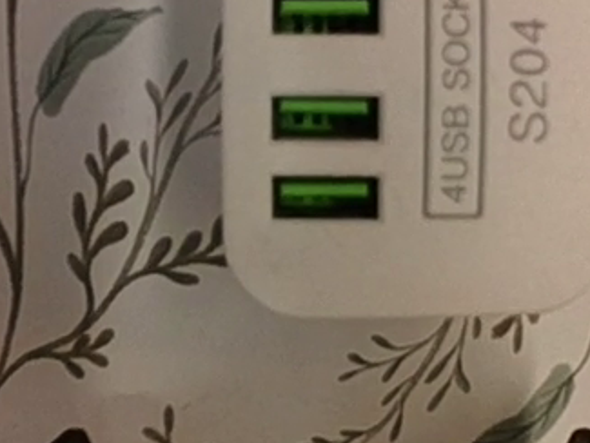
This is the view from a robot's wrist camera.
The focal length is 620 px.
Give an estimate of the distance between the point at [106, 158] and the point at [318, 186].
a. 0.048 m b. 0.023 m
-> a
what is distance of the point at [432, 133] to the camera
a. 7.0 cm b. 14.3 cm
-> a
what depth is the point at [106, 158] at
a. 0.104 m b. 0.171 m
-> a
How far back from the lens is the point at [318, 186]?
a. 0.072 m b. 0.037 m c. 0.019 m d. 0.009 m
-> a
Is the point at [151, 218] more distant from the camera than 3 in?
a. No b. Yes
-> b
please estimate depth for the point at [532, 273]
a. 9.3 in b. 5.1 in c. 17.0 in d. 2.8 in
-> d
